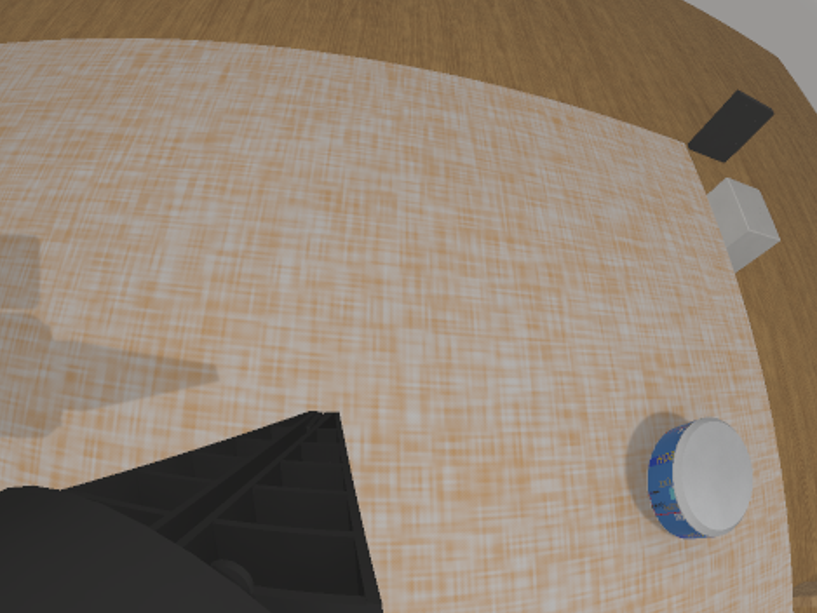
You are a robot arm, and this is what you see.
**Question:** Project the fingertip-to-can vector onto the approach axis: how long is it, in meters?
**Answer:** 0.094 metres.

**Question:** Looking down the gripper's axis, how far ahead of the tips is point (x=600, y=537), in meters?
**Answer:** 0.096 metres.

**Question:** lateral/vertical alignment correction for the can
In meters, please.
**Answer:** Right: 0.213 metres, then down: 0.079 metres.

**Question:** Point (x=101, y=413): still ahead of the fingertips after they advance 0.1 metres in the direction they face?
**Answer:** No.

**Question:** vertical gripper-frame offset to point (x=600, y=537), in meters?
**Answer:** Down: 0.112 metres.

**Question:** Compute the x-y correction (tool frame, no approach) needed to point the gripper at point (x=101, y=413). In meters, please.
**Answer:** Left: 0.145 metres, then down: 0.023 metres.

